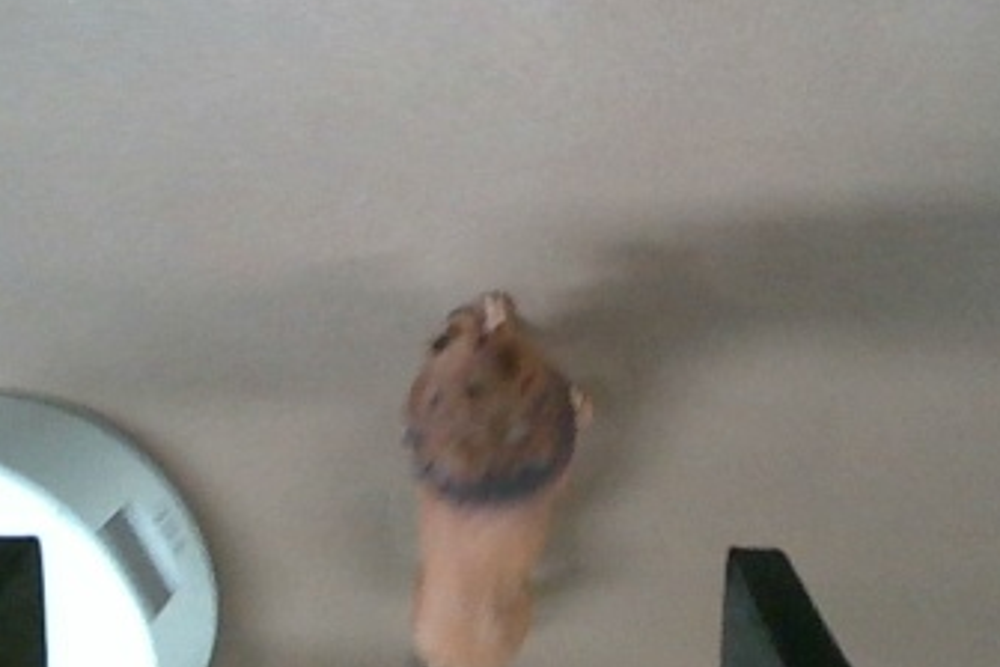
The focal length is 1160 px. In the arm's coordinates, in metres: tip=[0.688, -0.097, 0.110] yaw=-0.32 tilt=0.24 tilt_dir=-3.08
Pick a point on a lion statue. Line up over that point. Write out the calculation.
Lion statue: at (489, 480)
Where the gripper would land: (469, 459)
Gap right in the image ≈ 0.004 m
Gap up in the image ≈ -0.005 m
Image right, in the arm's axes = (cos(yaw), sin(yaw)) = (cos(-0.32), sin(-0.32)) = (0.949, -0.315)
Image up, in the arm's axes = (-sin(yaw), cos(yaw)) = (0.315, 0.949)
Move = gap right × image right + gap up × image up = 0.004 × (0.949, -0.315) + (-0.005) × (0.315, 0.949) = (0.002, -0.006) m
Target = tip + move = (0.688, -0.097) + (0.002, -0.006) = (0.690, -0.103) m
Distance to move = √(0.002² + (-0.006)²) = 0.006 m
Already lined up (within 0.02 m)? 0.006 < 0.02, so yes
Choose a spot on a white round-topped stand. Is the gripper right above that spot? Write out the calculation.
White round-topped stand: at (99, 638)
Where the gripper would land: (469, 459)
Gap right in the image ≈ -0.105 m
Gap up in the image ≈ -0.074 m
Image right, in the arm's axes = (cos(yaw), sin(yaw)) = (cos(-0.32), sin(-0.32)) = (0.949, -0.315)
Image up, in the arm's axes = (-sin(yaw), cos(yaw)) = (0.315, 0.949)
Move = gap right × image right + gap up × image up = -0.105 × (0.949, -0.315) + (-0.074) × (0.315, 0.949) = (-0.123, -0.037) m
Target = tip + move = (0.688, -0.097) + (-0.123, -0.037) = (0.565, -0.134) m
Distance to move = √((-0.123)² + (-0.037)²) = 0.128 m
Lined up (within 0.02 m)? 0.128 ≥ 0.02, so no
